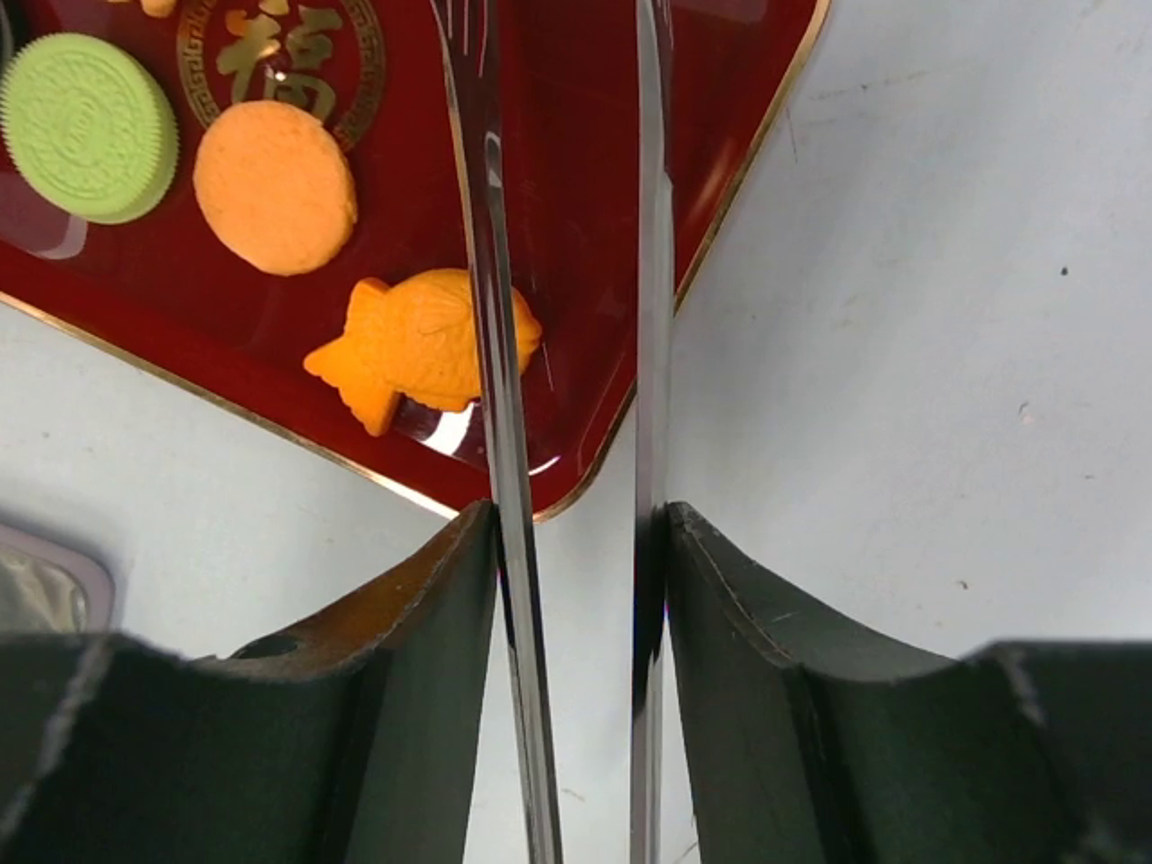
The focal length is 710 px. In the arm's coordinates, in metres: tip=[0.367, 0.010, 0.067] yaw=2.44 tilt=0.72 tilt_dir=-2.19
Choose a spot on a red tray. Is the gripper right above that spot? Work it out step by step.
Red tray: pixel (150, 288)
Spot straight below the gripper: (589, 481)
Error right in the image: about -0.123 m
Error up in the image: about 0.052 m
Image right, in the arm's axes = (cos(yaw), sin(yaw)) = (cos(2.44), sin(2.44)) = (-0.764, 0.645)
Image up, in the arm's axes = (-sin(yaw), cos(yaw)) = (-0.645, -0.764)
Move = error right * image right + error up * image up = -0.123 * (-0.764, 0.645) + 0.052 * (-0.645, -0.764) = (0.060, -0.119) m
Goal = tip + move = (0.367, 0.010) + (0.060, -0.119) = (0.427, -0.109) m
Distance to move = sqrt(0.060^2 + (-0.119)^2) = 0.133 m
Lined up (within 0.02 m)? 0.133 >= 0.02, so no
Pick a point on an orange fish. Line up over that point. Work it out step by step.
Orange fish: pixel (405, 342)
Spot straight below the gripper: (589, 481)
Error right in the image: about -0.046 m
Error up in the image: about 0.036 m
Image right, in the arm's axes = (cos(yaw), sin(yaw)) = (cos(2.44), sin(2.44)) = (-0.764, 0.645)
Image up, in the arm's axes = (-sin(yaw), cos(yaw)) = (-0.645, -0.764)
Move = error right * image right + error up * image up = -0.046 * (-0.764, 0.645) + 0.036 * (-0.645, -0.764) = (0.012, -0.057) m
Goal = tip + move = (0.367, 0.010) + (0.012, -0.057) = (0.379, -0.047) m
Distance to move = sqrt(0.012^2 + (-0.057)^2) = 0.058 m
Lined up to begin with (within 0.02 m)? 0.058 >= 0.02, so no
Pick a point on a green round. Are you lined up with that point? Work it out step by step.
Green round: pixel (90, 125)
Spot straight below the gripper: (589, 481)
Error right in the image: about -0.127 m
Error up in the image: about 0.092 m
Image right, in the arm's axes = (cos(yaw), sin(yaw)) = (cos(2.44), sin(2.44)) = (-0.764, 0.645)
Image up, in the arm's axes = (-sin(yaw), cos(yaw)) = (-0.645, -0.764)
Move = error right * image right + error up * image up = -0.127 * (-0.764, 0.645) + 0.092 * (-0.645, -0.764) = (0.038, -0.152) m
Goal = tip + move = (0.367, 0.010) + (0.038, -0.152) = (0.405, -0.142) m
Distance to move = sqrt(0.038^2 + (-0.152)^2) = 0.157 m
Lined up (within 0.02 m)? 0.157 >= 0.02, so no
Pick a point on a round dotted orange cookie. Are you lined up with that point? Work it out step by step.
Round dotted orange cookie: pixel (270, 179)
Spot straight below the gripper: (589, 481)
Error right in the image: about -0.081 m
Error up in the image: about 0.078 m
Image right, in the arm's axes = (cos(yaw), sin(yaw)) = (cos(2.44), sin(2.44)) = (-0.764, 0.645)
Image up, in the arm's axes = (-sin(yaw), cos(yaw)) = (-0.645, -0.764)
Move = error right * image right + error up * image up = -0.081 * (-0.764, 0.645) + 0.078 * (-0.645, -0.764) = (0.012, -0.112) m
Goal = tip + move = (0.367, 0.010) + (0.012, -0.112) = (0.379, -0.102) m
Distance to move = sqrt(0.012^2 + (-0.112)^2) = 0.113 m
Lined up (within 0.02 m)? 0.113 >= 0.02, so no
